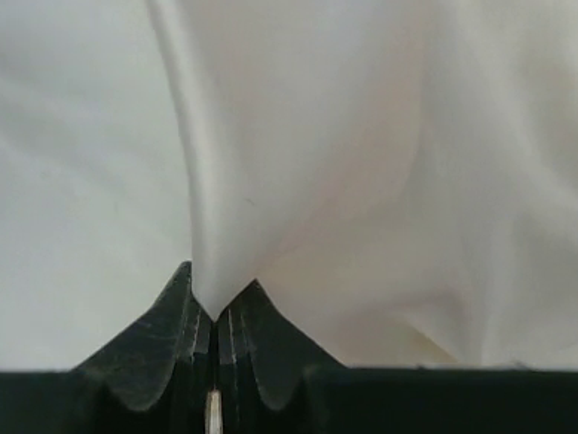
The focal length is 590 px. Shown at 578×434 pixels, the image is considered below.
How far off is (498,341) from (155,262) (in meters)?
0.170

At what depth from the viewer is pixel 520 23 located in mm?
253

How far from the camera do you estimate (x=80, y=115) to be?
0.945 ft

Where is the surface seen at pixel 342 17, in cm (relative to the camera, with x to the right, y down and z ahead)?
(2.3, -8.8, 25.9)

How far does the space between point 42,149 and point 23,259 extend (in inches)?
2.50

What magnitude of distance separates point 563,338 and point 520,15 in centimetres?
14.1

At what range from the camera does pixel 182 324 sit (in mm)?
98

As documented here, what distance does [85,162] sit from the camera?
0.294 metres

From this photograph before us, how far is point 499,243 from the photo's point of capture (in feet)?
0.895

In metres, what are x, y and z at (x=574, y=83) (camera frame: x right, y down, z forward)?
(0.119, -0.056, 0.258)

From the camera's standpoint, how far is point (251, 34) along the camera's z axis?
26.5 cm

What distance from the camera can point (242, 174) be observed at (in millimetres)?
277

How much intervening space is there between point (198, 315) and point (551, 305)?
0.213 m

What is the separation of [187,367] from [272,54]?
0.208 meters

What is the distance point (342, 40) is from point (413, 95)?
43 mm

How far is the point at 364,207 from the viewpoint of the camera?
28.8 centimetres

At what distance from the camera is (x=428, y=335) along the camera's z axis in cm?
29.8

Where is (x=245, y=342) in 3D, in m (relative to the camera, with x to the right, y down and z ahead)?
(-0.007, 0.019, 0.092)
